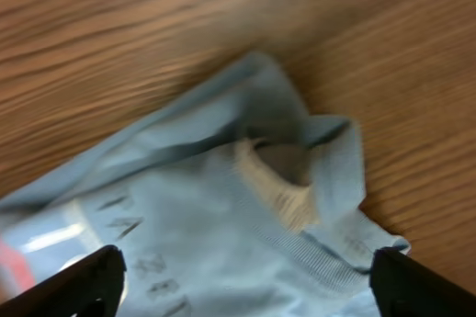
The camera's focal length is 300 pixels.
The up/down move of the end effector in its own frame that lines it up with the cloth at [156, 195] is 0.023 m down.
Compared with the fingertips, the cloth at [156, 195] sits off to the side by 0.053 m to the left.
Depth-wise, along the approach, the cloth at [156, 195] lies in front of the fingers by 0.074 m.
